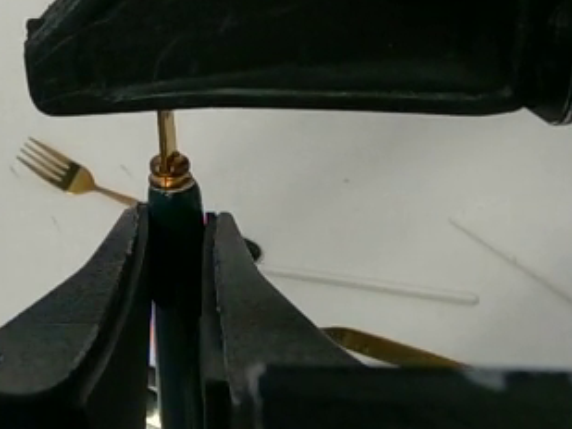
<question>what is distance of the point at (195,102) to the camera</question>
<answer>Looks like 123 mm.</answer>
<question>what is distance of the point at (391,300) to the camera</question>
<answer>Looks like 502 mm.</answer>
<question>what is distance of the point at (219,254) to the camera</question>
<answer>Looks like 117 mm.</answer>
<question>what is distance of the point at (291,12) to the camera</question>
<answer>Looks like 117 mm.</answer>
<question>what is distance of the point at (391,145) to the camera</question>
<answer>Looks like 546 mm.</answer>
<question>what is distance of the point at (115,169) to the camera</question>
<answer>Looks like 532 mm.</answer>
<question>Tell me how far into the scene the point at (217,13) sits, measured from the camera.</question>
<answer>It's about 116 mm away.</answer>
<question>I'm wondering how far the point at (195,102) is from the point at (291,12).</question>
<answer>22 mm or so.</answer>
